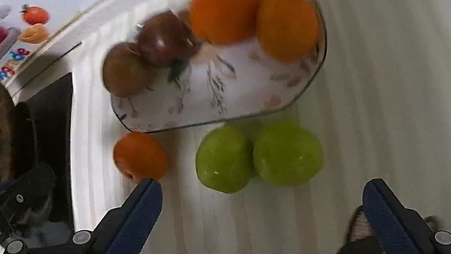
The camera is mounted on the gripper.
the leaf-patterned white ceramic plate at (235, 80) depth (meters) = 0.271
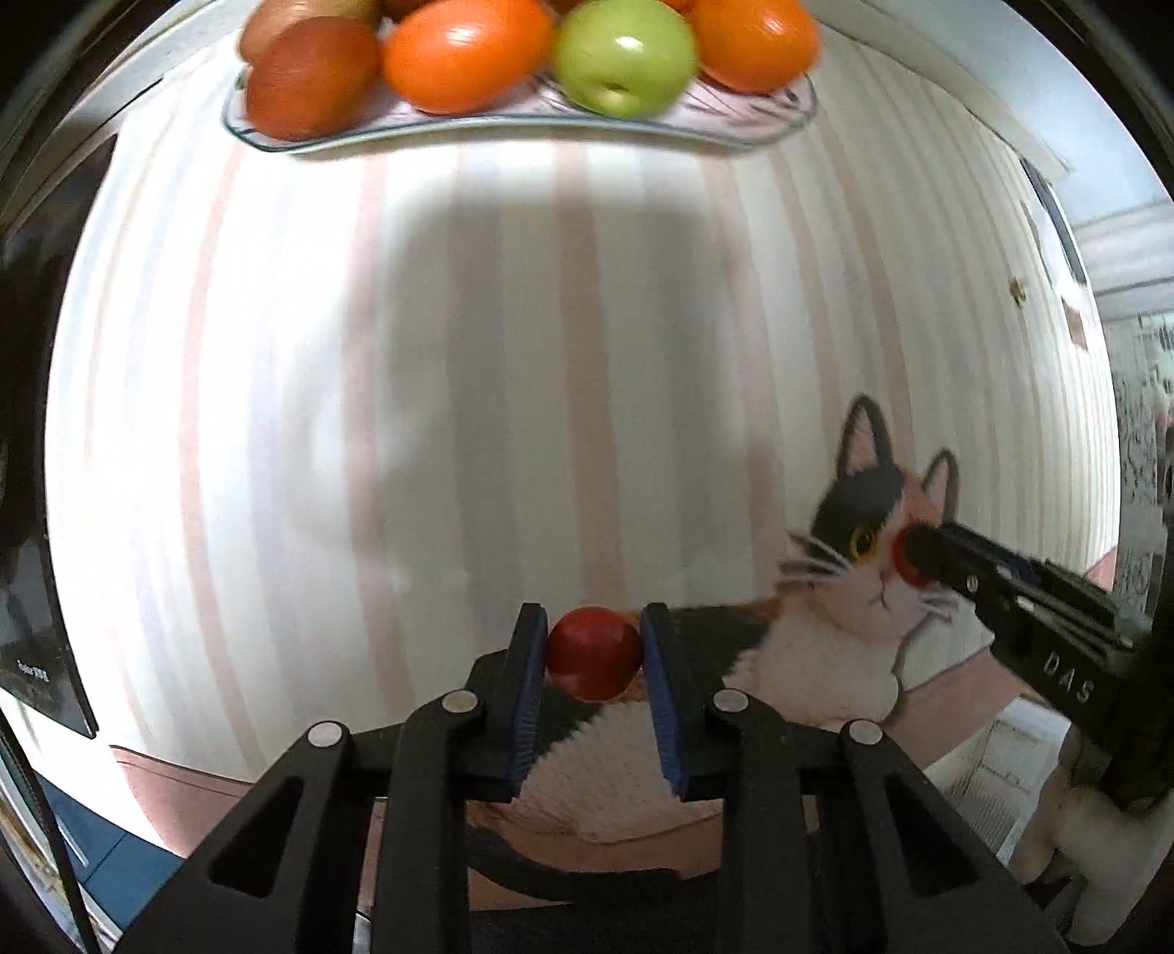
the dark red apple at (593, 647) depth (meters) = 0.110
